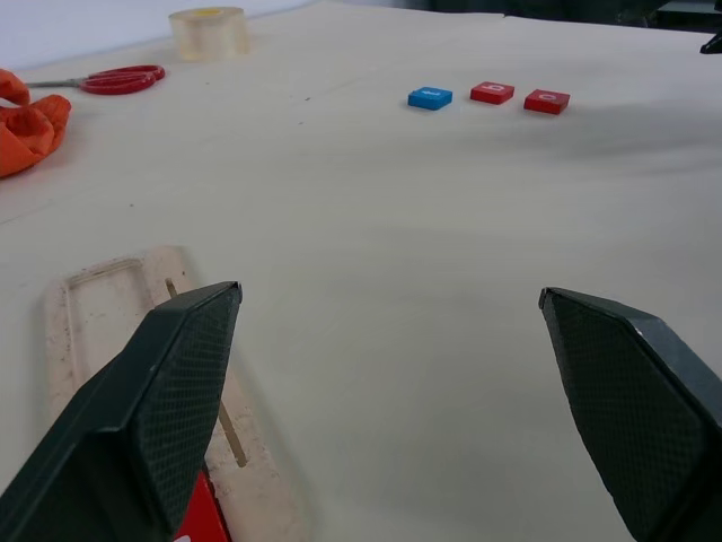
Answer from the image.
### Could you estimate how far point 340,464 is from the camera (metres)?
Around 0.134 metres.

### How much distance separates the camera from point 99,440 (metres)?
Around 0.056 metres.

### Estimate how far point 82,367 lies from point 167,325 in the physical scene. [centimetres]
Around 12.3 centimetres.

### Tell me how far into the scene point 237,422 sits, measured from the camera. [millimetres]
Around 147 millimetres.

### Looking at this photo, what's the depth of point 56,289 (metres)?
Around 0.205 metres.

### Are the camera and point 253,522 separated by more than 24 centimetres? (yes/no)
No.

